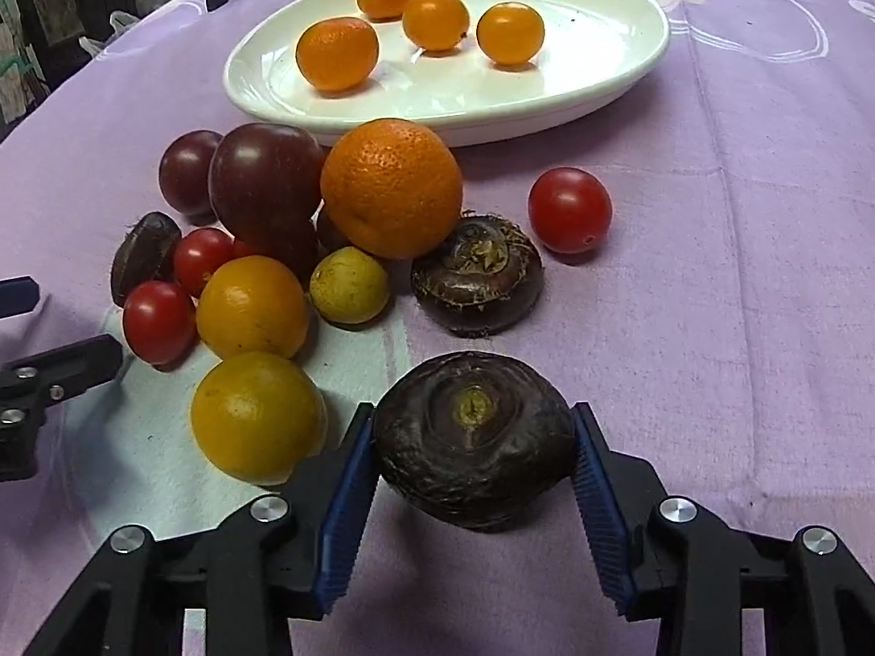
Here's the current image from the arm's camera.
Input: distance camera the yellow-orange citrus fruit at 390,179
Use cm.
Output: 13.3 cm.
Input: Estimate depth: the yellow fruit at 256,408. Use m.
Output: 0.112 m.
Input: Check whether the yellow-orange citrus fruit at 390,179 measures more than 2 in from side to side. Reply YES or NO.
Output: NO.
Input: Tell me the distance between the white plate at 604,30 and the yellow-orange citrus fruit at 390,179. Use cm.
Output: 21.8 cm.
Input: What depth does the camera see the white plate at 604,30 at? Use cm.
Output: 27.2 cm.
